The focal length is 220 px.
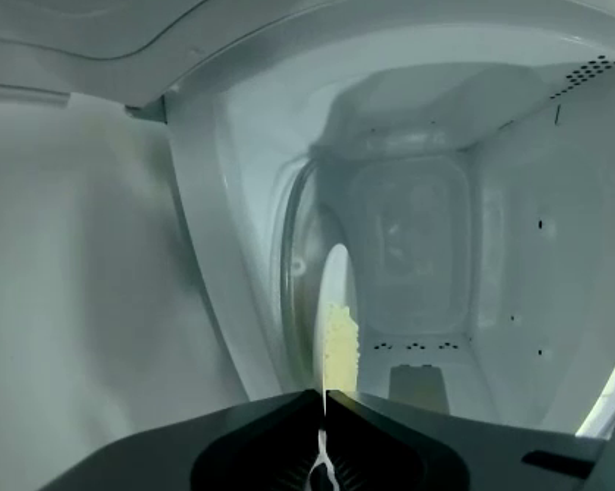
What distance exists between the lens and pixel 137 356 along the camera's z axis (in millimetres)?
77

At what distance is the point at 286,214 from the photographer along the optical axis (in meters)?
0.13

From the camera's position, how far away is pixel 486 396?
0.567 ft

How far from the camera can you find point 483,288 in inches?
9.60

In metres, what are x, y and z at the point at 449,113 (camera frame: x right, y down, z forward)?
(0.128, -0.127, 0.172)

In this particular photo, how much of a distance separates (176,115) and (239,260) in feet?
0.24

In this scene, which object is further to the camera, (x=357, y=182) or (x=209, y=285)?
(x=357, y=182)

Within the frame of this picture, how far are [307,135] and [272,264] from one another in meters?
0.10

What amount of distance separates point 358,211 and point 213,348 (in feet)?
0.85

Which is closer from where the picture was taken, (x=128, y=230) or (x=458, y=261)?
(x=128, y=230)

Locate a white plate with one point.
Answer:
[325, 321]

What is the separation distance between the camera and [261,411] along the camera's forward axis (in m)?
0.07

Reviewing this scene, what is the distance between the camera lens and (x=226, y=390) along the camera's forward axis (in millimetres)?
119

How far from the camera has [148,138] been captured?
0.315ft

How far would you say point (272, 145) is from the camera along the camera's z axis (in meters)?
0.12

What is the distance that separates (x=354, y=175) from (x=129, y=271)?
0.28 metres

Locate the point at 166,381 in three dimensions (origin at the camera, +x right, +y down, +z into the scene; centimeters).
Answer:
(-7.0, 6.4, 8.6)

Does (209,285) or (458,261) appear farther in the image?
(458,261)
